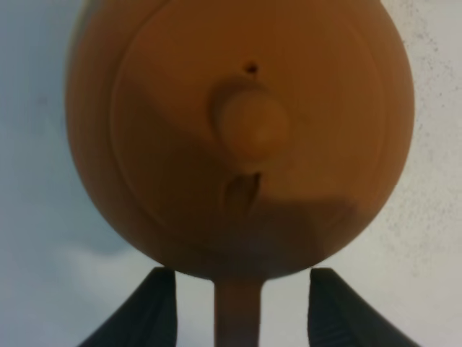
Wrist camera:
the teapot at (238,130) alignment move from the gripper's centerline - 3 millimetres to the left; 50 millimetres up
